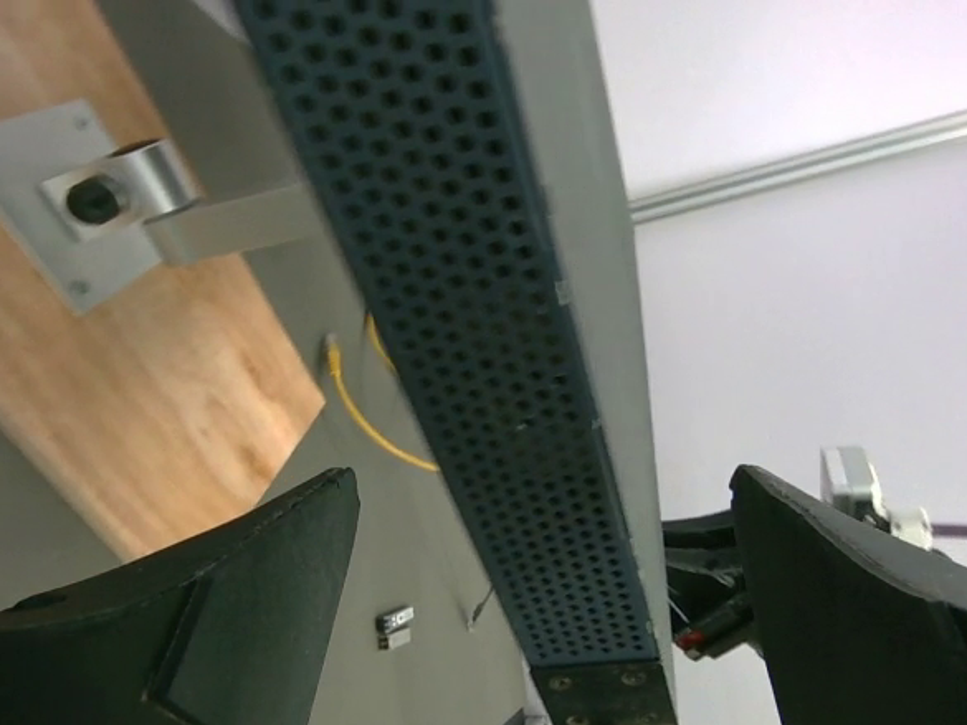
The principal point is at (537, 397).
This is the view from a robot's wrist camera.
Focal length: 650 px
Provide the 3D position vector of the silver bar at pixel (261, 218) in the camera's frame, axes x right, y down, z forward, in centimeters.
(-15.0, -9.7, 34.9)

